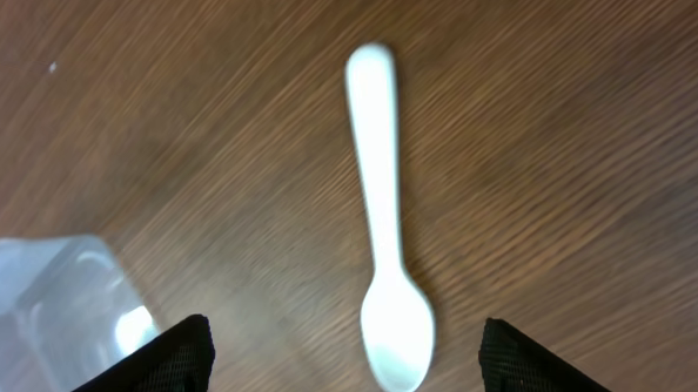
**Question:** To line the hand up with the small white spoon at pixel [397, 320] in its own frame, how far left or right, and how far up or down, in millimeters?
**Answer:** right by 24 millimeters / down by 58 millimeters

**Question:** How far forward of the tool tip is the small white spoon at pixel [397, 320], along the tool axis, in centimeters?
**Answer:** 6.8 centimeters

